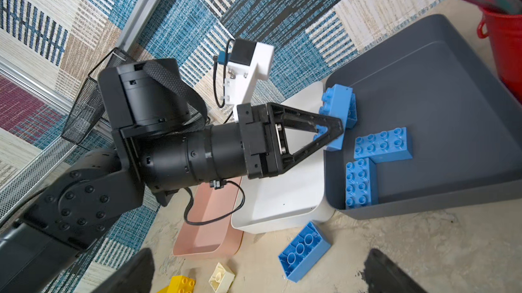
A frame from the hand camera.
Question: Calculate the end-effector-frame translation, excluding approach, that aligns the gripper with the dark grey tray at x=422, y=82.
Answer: Right 23.6 centimetres, up 1.4 centimetres

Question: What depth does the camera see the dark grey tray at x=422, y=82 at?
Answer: 30.9 centimetres

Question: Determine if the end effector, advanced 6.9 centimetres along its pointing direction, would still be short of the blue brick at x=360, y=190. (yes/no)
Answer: Yes

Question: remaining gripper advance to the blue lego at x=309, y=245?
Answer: 11.9 centimetres

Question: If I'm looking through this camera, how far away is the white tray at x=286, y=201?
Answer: 36.6 centimetres

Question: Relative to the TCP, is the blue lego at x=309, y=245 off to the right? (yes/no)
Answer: Yes

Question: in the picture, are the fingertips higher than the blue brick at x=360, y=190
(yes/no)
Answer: No

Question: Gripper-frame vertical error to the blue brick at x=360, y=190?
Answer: Down 7.9 centimetres

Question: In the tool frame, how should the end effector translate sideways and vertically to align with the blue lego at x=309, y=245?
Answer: Right 6.3 centimetres, down 14.6 centimetres

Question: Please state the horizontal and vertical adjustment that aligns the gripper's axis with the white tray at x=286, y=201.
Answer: Right 4.7 centimetres, down 17.0 centimetres

